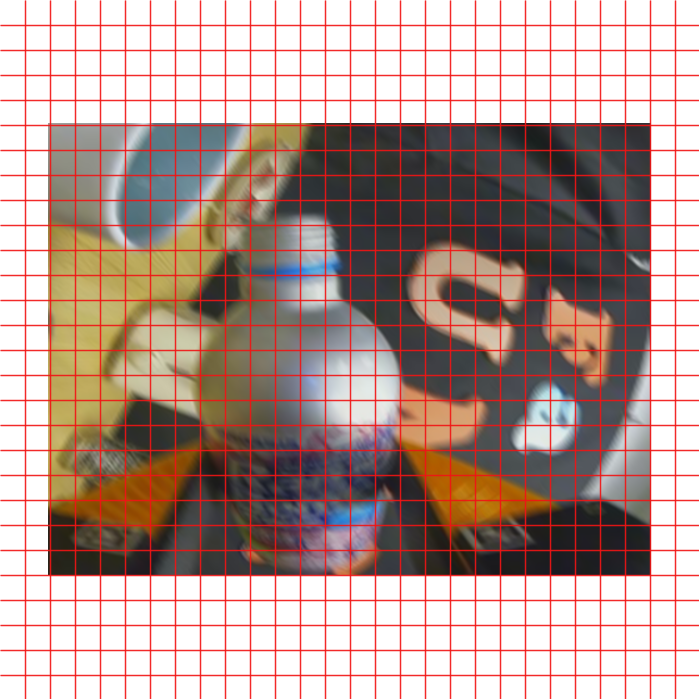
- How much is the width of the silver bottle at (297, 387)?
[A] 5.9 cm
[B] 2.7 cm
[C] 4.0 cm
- A
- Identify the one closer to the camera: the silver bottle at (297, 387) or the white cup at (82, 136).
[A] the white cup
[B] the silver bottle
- A
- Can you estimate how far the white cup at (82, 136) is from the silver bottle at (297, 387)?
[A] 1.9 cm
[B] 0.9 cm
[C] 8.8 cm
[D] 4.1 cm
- C
